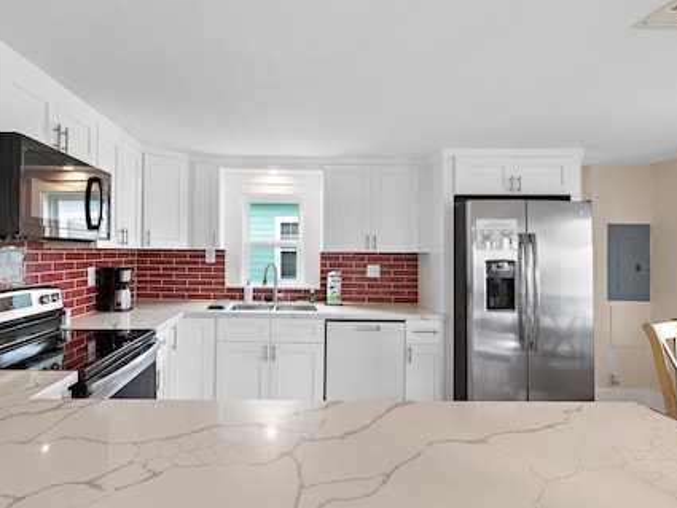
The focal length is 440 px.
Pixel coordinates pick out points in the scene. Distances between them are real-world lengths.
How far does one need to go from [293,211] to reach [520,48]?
251cm

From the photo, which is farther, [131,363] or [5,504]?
[131,363]

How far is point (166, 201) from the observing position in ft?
11.3

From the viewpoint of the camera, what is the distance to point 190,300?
3819 mm

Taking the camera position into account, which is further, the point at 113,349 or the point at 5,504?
the point at 113,349

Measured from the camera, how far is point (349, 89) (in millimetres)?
2185

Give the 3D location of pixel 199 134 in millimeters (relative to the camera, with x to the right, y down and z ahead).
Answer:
(-959, -819, 2945)

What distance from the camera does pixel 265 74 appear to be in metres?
1.97

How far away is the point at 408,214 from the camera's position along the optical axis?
381 cm

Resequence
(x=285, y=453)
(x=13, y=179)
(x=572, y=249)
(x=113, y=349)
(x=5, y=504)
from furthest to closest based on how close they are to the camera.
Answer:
1. (x=572, y=249)
2. (x=113, y=349)
3. (x=13, y=179)
4. (x=285, y=453)
5. (x=5, y=504)

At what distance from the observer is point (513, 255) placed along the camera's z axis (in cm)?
320

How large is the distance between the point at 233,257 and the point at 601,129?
289 cm

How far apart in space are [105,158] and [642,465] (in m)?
2.78

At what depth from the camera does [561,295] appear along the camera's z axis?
3.25 metres

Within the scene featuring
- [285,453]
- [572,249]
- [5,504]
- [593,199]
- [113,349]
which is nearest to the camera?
[5,504]

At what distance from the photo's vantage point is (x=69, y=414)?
0.96 m

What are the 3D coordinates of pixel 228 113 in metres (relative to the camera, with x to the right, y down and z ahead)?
(-0.65, -0.82, 2.52)

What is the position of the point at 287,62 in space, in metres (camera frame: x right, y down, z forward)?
(-0.22, -0.81, 1.86)

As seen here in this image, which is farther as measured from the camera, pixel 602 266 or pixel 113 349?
pixel 602 266

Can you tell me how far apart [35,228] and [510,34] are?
1955 millimetres

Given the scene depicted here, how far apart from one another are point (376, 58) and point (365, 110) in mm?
665

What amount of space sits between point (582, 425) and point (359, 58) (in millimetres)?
1495

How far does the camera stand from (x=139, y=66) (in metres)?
1.86
